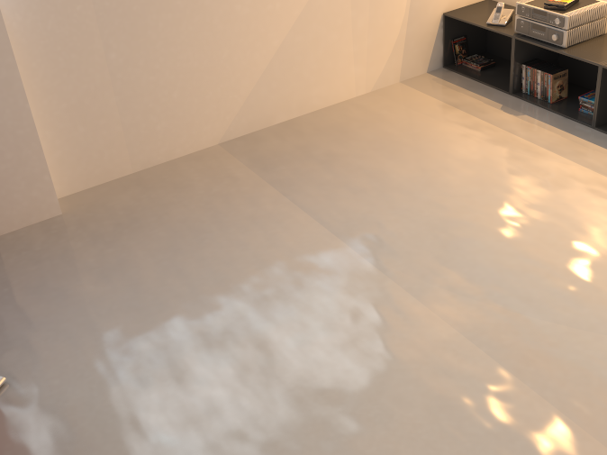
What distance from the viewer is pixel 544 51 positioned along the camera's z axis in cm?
534

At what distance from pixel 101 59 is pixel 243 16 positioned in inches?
36.3

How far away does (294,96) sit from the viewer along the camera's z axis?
5332 millimetres

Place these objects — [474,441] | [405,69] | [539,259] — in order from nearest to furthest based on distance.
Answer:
[474,441] < [539,259] < [405,69]

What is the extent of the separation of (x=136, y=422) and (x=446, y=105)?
3153 millimetres

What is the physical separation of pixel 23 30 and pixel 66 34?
23 centimetres

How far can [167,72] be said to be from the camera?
4789 millimetres

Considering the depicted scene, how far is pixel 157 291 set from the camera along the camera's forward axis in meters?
3.85

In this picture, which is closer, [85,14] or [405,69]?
[85,14]

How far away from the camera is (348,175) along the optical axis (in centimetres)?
465

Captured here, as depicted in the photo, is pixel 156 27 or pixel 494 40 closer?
pixel 156 27

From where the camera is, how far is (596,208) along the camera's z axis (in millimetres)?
4110

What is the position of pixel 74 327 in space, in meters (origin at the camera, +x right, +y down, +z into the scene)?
(-1.07, 0.47, 3.66)

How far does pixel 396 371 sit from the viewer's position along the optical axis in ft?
10.6

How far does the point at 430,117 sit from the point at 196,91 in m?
1.50

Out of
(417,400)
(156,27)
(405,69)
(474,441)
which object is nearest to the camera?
(474,441)

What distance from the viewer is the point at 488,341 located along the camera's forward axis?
3.33 m

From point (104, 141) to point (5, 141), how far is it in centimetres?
66

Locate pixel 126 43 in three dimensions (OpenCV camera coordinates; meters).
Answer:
(-1.02, -1.05, 4.58)

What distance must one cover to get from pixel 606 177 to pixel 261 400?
2350 millimetres

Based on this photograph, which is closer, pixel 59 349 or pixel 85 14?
pixel 59 349

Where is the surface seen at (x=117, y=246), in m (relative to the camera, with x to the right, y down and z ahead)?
(-1.00, 0.10, 4.23)

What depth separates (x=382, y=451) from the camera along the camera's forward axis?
2.87m
